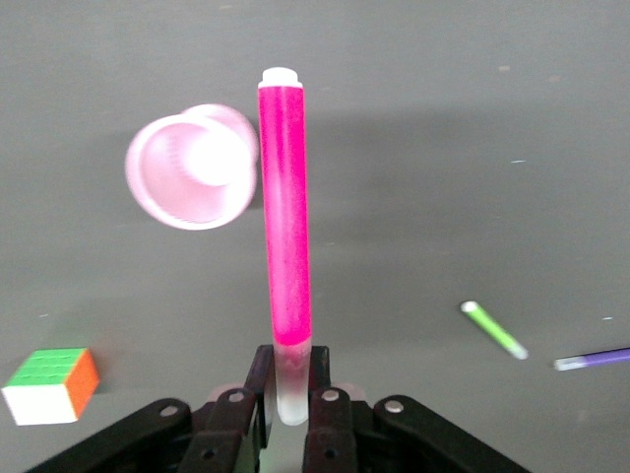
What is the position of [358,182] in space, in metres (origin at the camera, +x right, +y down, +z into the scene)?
(0.043, -0.061, 0.404)

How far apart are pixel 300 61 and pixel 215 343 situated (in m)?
0.343

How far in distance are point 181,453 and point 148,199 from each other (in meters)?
0.230

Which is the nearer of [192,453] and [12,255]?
[192,453]

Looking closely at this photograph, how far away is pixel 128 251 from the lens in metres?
0.417

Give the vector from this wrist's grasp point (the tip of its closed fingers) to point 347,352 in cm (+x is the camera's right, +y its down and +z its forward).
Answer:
(5.0, 8.6, 34.3)

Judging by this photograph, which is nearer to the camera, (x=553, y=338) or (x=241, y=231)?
(x=241, y=231)

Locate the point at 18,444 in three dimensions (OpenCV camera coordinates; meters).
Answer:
(-0.420, 0.286, 0.532)

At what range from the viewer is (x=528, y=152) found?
15.92 inches

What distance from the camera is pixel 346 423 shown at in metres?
0.102

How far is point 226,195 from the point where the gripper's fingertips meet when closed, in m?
0.226

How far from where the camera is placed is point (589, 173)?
42.1 cm

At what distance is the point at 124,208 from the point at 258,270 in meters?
0.156

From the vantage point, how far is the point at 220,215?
30.9cm

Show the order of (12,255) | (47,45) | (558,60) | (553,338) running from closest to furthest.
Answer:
(47,45) → (558,60) → (12,255) → (553,338)

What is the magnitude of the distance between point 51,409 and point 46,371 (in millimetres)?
43

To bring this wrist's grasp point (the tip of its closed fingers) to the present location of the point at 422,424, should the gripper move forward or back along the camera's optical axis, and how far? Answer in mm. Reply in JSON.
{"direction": "back", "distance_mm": 63}

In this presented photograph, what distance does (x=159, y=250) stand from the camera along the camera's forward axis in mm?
420

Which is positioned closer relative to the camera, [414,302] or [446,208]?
[446,208]

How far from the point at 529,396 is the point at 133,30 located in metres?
0.683

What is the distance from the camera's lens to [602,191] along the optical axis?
432 mm

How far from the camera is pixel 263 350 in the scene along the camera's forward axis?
0.509 ft

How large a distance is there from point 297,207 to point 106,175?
0.322 meters

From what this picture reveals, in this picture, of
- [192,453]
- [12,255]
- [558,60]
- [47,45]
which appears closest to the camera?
[192,453]

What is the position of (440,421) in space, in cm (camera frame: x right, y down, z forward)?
(3.4, 4.9, 10.4)

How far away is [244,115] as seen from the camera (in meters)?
0.364

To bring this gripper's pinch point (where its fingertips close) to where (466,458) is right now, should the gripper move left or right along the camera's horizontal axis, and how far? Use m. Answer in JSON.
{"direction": "right", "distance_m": 0.045}
